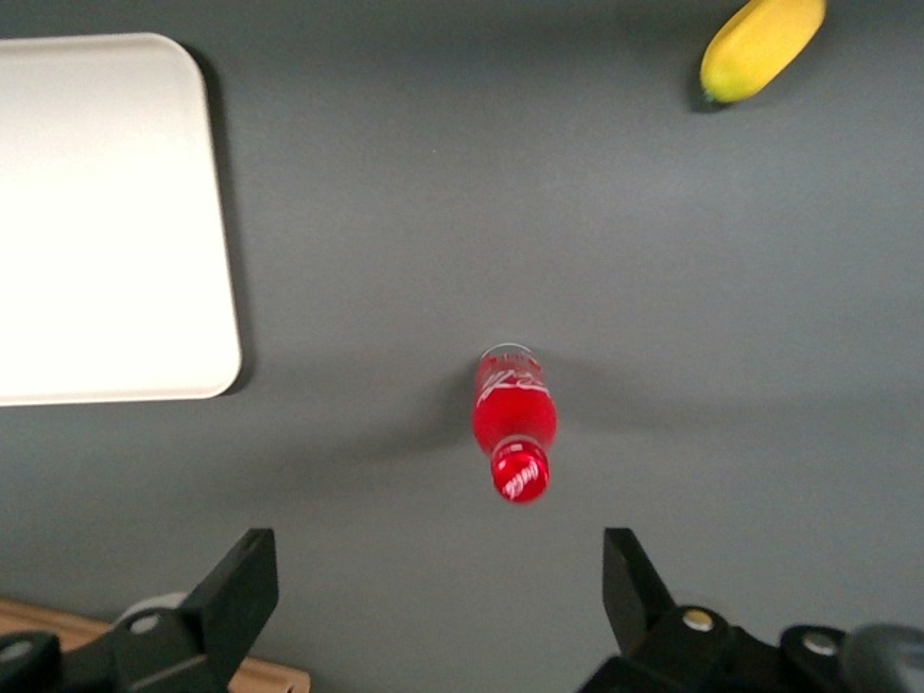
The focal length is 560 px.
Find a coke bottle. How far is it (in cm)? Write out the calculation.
Position in the image: (514, 419)
Edges: (472, 423), (556, 423)
Size in the image = 556 - 472 = 84 px
Actual size ≈ 4.8 cm
Distance = focal length × actual size / size in the image = 560 × 4.8 / 84 = 32.0 cm
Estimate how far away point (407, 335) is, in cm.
42.4
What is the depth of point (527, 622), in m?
0.48
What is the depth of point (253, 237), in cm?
40.9
